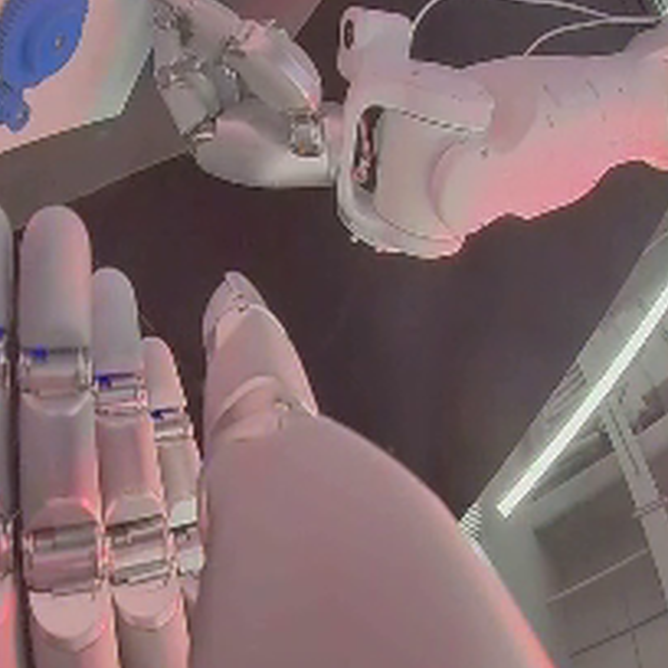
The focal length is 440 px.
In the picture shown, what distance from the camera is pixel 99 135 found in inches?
14.26

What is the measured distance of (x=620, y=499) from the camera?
92.38 inches

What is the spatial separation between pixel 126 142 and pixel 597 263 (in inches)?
48.27

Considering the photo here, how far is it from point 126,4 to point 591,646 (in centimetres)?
277.5

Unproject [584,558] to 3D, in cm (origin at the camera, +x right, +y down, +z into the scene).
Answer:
(159.8, 103.3, 236.9)

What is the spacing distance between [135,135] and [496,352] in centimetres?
107.4

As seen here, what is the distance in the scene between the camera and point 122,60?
0.311 meters

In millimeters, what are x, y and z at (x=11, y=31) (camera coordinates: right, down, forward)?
(-153, -132, 170)

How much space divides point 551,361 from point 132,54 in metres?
1.265

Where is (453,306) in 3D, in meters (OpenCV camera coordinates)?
(0.322, -0.065, 1.186)

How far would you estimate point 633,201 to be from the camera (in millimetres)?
1111

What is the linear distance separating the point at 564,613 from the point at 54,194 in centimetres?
287.2

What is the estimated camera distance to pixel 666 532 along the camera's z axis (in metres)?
1.705

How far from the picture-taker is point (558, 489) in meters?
2.662

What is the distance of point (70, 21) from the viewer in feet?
0.649

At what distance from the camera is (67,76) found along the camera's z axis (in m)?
0.257

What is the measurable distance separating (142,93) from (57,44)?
196mm

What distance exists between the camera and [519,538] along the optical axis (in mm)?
2489
